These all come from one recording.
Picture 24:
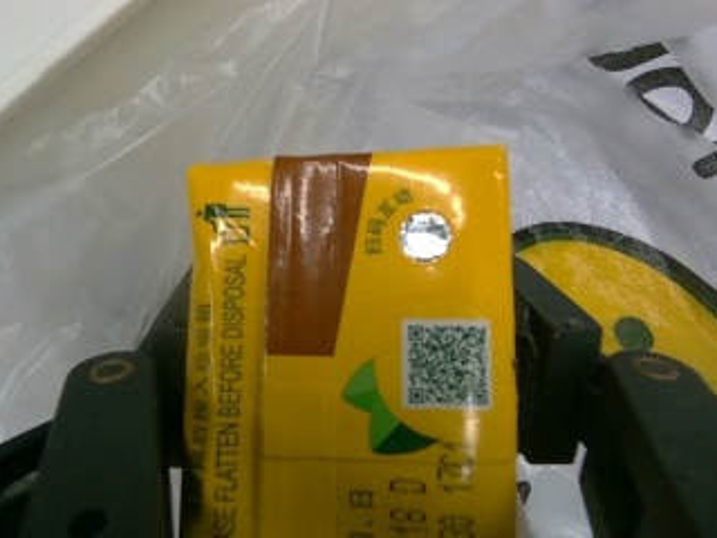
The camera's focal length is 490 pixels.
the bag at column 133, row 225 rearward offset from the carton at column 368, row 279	54 mm.
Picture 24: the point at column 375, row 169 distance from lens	63 mm.
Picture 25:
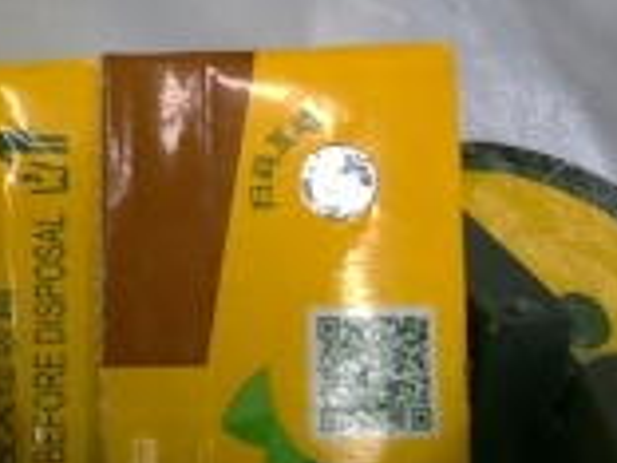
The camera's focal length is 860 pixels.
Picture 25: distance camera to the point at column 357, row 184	78 mm.
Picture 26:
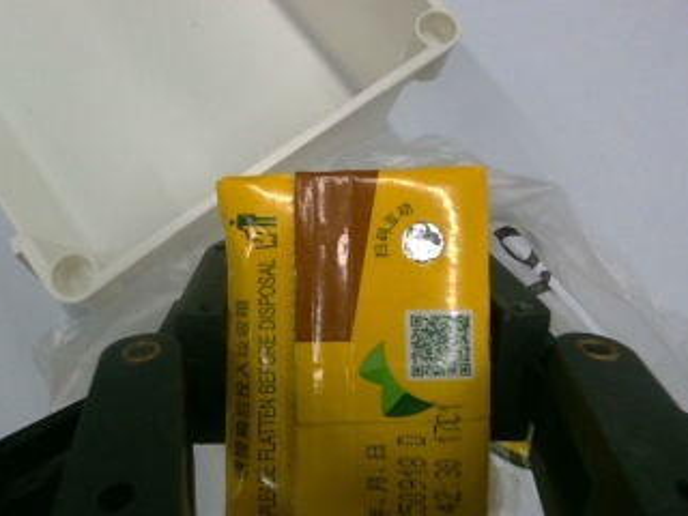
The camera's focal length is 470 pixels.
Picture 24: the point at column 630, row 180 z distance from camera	163 mm.
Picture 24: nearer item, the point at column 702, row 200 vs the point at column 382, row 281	The point at column 382, row 281.
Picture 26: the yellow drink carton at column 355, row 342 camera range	75 mm.
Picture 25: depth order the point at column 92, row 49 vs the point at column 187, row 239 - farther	The point at column 92, row 49.
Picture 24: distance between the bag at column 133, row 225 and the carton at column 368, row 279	79 mm.
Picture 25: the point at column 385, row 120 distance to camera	78 mm.
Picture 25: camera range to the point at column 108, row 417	73 mm.
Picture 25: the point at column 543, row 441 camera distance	82 mm.
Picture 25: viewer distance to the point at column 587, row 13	189 mm.
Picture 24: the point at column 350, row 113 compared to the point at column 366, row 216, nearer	The point at column 366, row 216.
